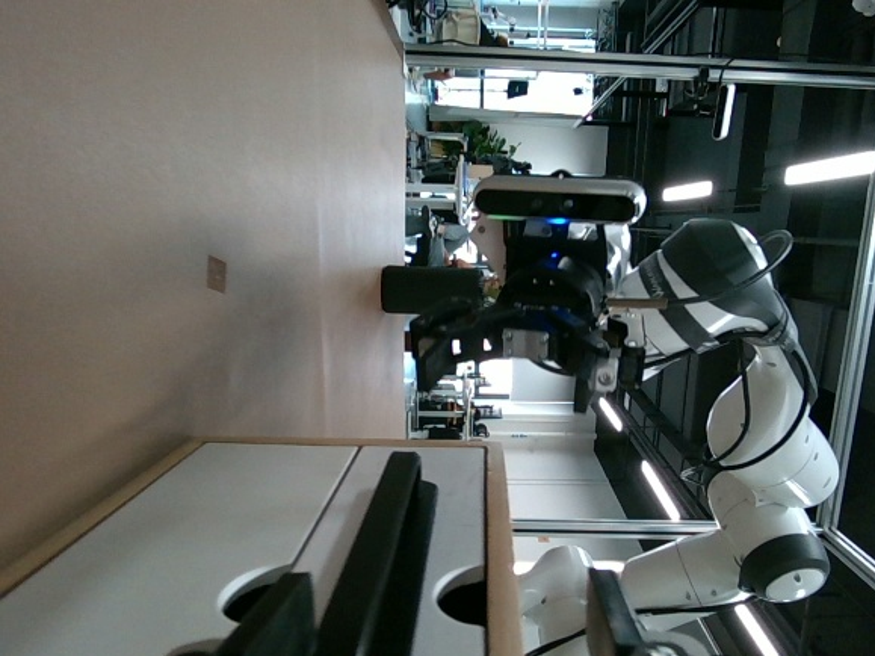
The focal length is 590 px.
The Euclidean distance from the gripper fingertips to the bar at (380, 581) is three centimetres.
